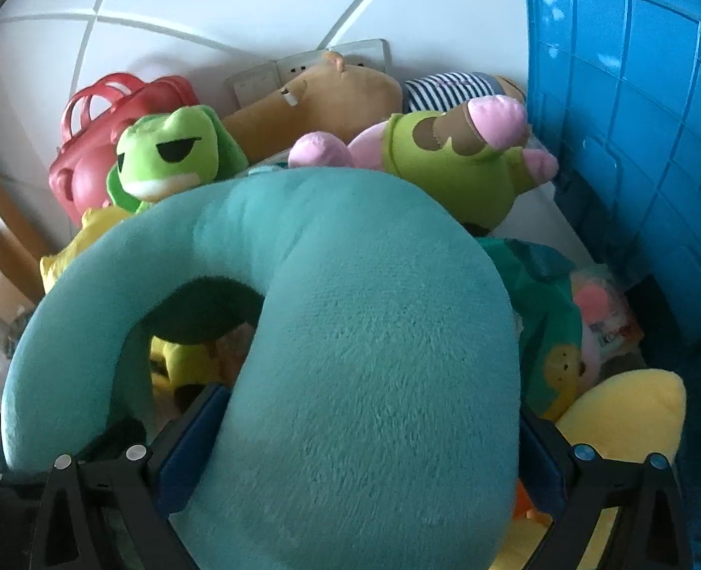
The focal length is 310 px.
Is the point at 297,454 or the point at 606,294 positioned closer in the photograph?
the point at 297,454

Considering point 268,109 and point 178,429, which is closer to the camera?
point 178,429

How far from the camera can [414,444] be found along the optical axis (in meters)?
0.061

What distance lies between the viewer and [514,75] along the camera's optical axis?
38.8cm

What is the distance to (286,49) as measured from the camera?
378mm

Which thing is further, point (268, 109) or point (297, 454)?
point (268, 109)

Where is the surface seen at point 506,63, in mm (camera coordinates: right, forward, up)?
(265, 372, 388)

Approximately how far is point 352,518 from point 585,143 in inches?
12.08

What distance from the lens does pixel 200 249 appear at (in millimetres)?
123

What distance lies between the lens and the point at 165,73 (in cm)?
32.8

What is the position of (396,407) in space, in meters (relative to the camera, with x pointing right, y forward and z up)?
(0.010, 0.065, -0.028)

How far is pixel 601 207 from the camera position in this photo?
192mm

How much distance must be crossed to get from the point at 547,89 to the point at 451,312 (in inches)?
12.35

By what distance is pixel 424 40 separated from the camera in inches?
14.29

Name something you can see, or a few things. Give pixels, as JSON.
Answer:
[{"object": "blue plastic crate", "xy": [667, 156]}, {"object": "pale yellow plush", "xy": [622, 415]}, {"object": "green-and-pink toy", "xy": [458, 151]}]

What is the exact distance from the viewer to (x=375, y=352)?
0.239 feet

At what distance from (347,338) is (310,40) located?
1.693ft

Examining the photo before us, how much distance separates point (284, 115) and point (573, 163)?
0.329 metres
